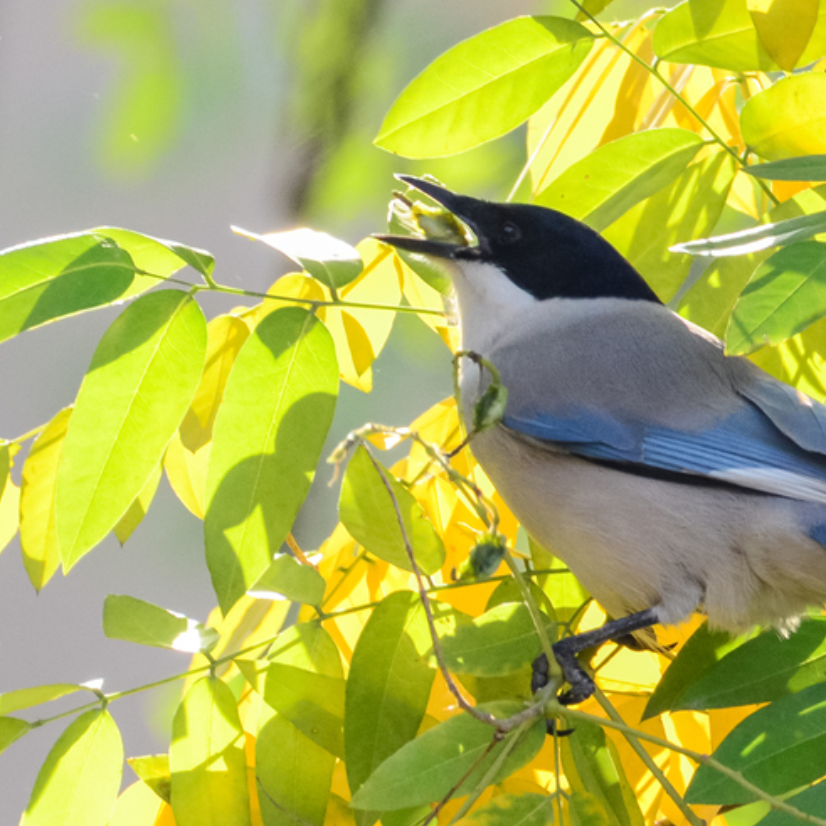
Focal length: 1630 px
How far is the green leaf at pixel (268, 444) from where the picture was taken?
1) 45.1cm
2) 26.3cm
3) 15.4cm
1
how far between the green leaf at pixel (268, 444) and the bird at pixel (707, 465)
1) 8.2cm
2) 5.1cm
3) 13.1cm
4) 3.2cm
3
Say the depth of the yellow-green leaf at pixel (485, 86).
1) 76.3cm
2) 174.4cm
3) 115.3cm
4) 50.4cm
4
